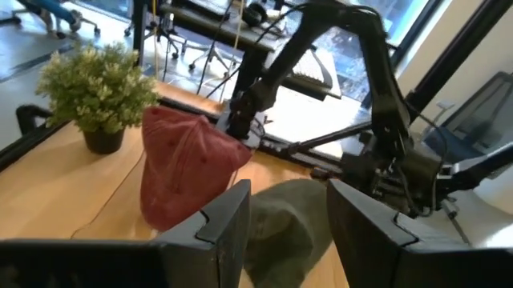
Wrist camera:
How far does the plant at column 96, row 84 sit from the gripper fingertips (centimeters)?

Straight-line range from the fingertips to the plant at column 96, row 84: 41.5 cm.

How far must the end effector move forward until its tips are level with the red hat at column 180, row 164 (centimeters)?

In the pointing direction, the distance still to close between the jaws and the red hat at column 180, row 164 is 26.2 cm.

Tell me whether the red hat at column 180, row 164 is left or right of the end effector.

The side of the gripper that the red hat at column 180, row 164 is on is the left.

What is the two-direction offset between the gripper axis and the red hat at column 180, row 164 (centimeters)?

The alignment correction needed for the red hat at column 180, row 164 in the end effector's frame is 12.9 cm left and 10.3 cm down.

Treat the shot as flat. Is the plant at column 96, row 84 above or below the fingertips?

The plant at column 96, row 84 appears above the fingertips in the shot.

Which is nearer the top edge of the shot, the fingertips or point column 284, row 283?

The fingertips are nearer the top of the shot than point column 284, row 283.

